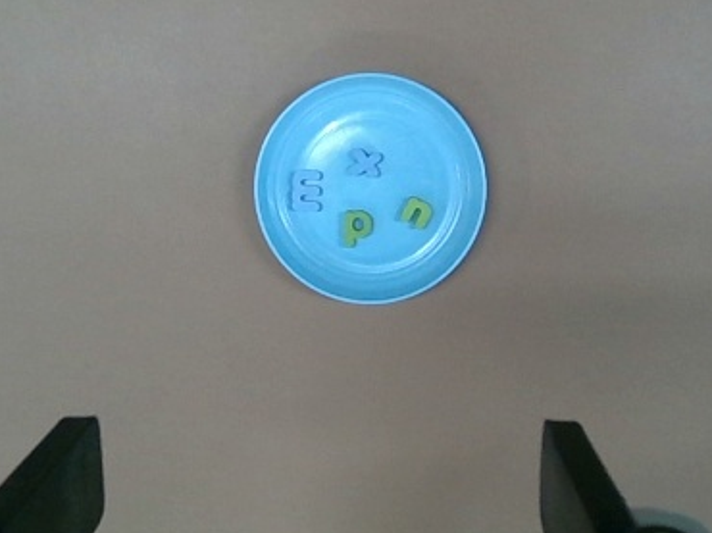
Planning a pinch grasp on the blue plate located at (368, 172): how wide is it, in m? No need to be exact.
Close to 0.20 m.
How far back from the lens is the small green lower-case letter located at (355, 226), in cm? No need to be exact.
I'd estimate 66 cm.
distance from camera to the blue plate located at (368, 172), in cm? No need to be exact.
Close to 66 cm.
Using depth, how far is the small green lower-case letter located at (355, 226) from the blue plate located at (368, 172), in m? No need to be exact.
approx 0.05 m
